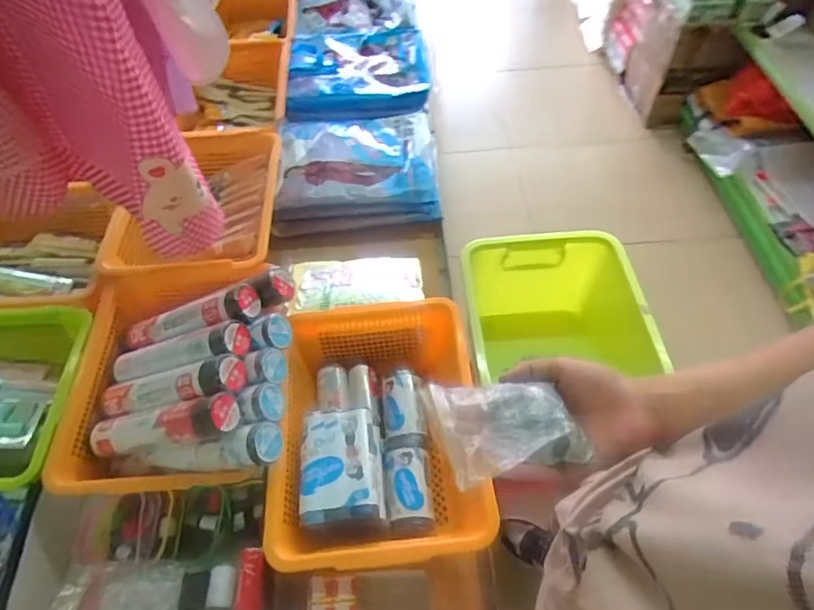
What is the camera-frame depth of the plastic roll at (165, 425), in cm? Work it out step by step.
Edge pixels: (89, 444), (239, 410)
Physical size across the line of sight: about 20.1 cm
Size in the image = sqrt((239 - 89)^2 + (444 - 410)^2) = 154 px
Focal length: about 530 px
Distance from the camera = focal length * physical size / size in the image = 530 * 20.1 / 154 = 69.2 cm
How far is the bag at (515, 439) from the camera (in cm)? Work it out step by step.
Edge pixels: (435, 436), (585, 436)
Physical size across the line of sight: about 12.8 cm
Size in the image = 585 - 435 = 150 px
Distance from the camera = focal length * physical size / size in the image = 530 * 12.8 / 150 = 45.2 cm
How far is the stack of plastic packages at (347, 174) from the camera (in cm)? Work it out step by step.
Edge pixels: (278, 181), (437, 165)
Physical size across the line of sight: about 33.0 cm
Size in the image = sqrt((437 - 278)^2 + (181 - 165)^2) = 160 px
Distance from the camera = focal length * physical size / size in the image = 530 * 33.0 / 160 = 109.3 cm
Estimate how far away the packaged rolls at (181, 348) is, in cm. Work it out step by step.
Edge pixels: (113, 365), (250, 335)
Physical size across the line of sight: about 20.0 cm
Size in the image = sqrt((250 - 113)^2 + (365 - 335)^2) = 140 px
Distance from the camera = focal length * physical size / size in the image = 530 * 20.0 / 140 = 75.7 cm
